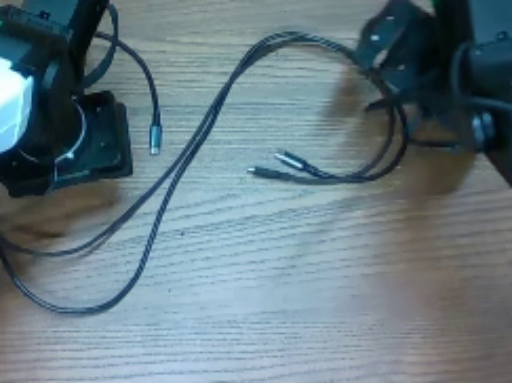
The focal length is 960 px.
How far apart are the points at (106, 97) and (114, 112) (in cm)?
1.6
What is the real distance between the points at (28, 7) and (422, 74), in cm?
32.2
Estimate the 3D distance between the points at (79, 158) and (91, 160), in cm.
1.0
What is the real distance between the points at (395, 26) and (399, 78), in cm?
4.6
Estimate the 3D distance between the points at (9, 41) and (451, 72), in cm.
33.7
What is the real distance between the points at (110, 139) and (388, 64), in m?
0.238
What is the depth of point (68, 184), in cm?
78.2
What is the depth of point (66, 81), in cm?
64.6
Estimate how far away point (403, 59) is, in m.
0.796
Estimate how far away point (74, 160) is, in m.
0.764
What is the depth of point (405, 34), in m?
0.793
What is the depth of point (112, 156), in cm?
76.3
